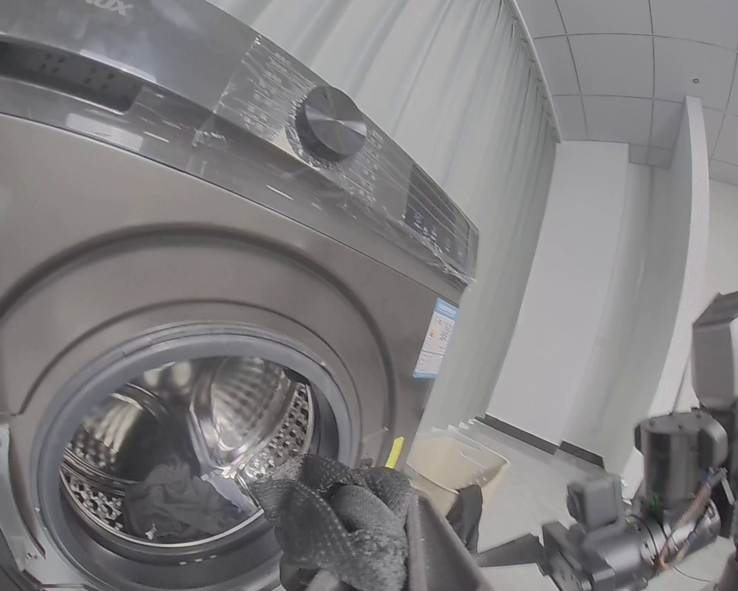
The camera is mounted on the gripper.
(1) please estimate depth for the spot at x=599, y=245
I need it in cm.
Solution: Approx. 207.7 cm
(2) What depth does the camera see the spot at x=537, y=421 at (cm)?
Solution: Approx. 202.4 cm
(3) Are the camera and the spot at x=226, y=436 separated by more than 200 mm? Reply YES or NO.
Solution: YES
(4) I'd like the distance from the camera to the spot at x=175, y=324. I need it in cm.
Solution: Approx. 18.3 cm
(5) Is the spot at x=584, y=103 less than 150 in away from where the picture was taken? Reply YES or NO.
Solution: YES
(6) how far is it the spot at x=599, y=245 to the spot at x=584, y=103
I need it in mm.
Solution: Approx. 1302 mm
